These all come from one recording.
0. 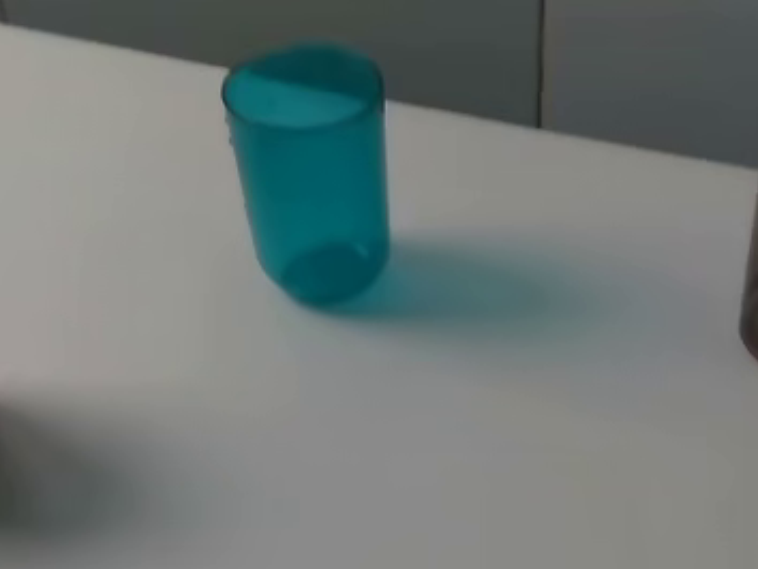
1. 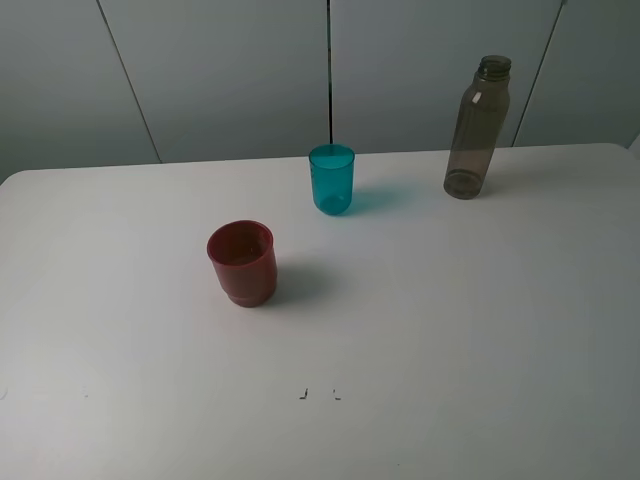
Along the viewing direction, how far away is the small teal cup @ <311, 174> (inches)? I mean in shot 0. That's 18.9 in.
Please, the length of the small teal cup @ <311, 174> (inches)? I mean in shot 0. It's 3.9 in long.
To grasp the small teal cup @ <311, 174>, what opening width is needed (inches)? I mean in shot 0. 2.1 in wide.
